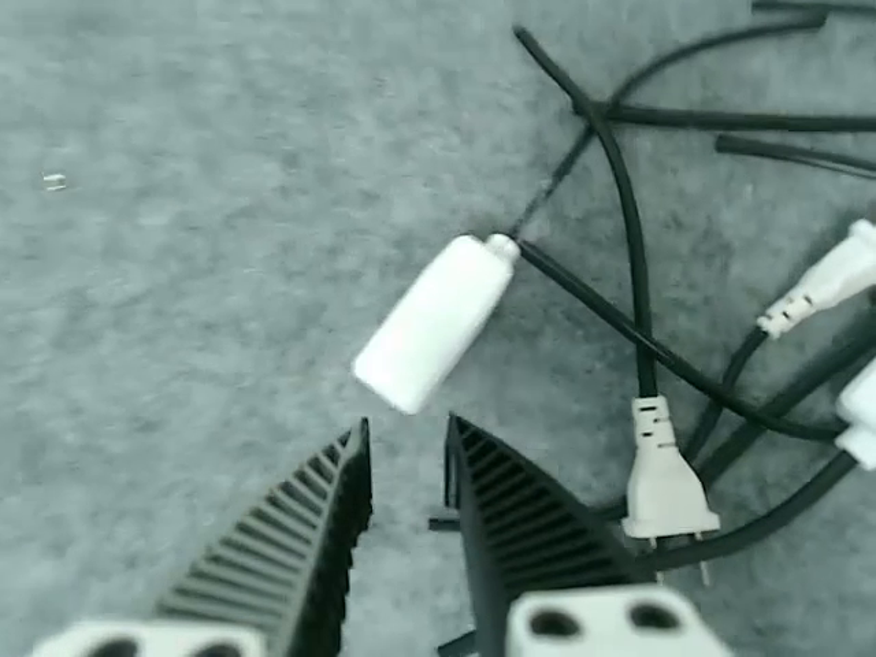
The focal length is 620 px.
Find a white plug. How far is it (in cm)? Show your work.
Position in the image: (448, 304)
Edges: (408, 289), (474, 339)
Size in the image = √((474 - 408)² + (339 - 289)²) = 83 px
Real size ≈ 1.9 cm
Distance = focal length · real size / size in the image = 620 · 1.9 / 83 = 14.2 cm
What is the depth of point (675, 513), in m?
0.153
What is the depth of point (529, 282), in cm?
16.7
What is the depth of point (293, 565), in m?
0.081
